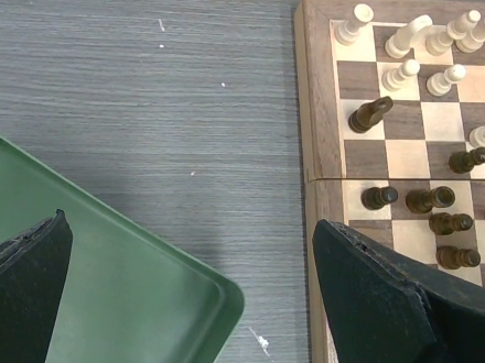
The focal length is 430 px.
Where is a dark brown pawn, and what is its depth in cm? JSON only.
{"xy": [421, 200], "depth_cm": 28.3}
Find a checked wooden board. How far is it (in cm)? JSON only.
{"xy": [405, 153], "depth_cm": 30.3}
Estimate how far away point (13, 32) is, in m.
0.320
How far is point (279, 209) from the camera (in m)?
0.314
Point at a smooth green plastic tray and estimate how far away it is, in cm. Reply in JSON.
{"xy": [148, 315], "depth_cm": 29.0}
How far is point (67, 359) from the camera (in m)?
0.280
